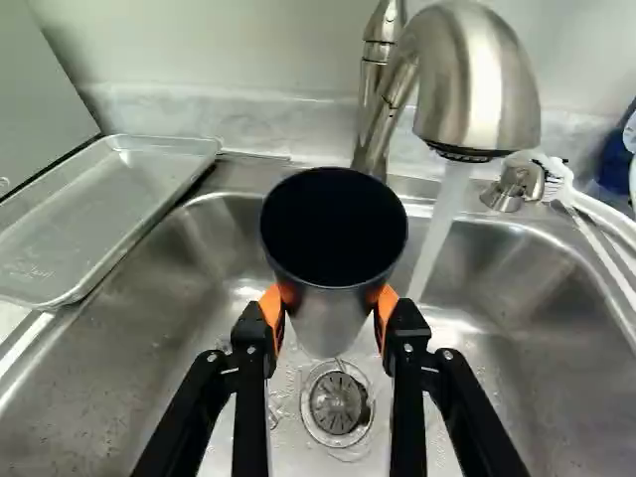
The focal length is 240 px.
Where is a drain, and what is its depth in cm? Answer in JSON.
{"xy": [336, 406], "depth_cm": 36.6}
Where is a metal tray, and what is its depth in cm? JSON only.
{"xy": [70, 226], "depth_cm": 30.6}
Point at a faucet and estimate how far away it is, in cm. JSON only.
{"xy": [478, 109], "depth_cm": 9.3}
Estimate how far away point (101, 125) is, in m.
0.440
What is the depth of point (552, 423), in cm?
27.8
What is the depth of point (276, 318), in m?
0.150
